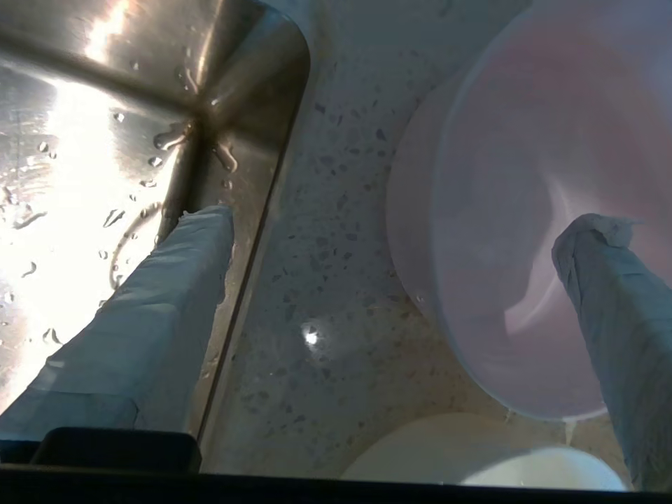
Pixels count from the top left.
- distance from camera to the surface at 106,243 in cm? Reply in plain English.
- Around 31.4 centimeters.
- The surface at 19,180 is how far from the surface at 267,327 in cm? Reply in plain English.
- Around 24.4 centimeters.
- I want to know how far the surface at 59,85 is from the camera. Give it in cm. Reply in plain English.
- Roughly 29.6 centimeters from the viewpoint.
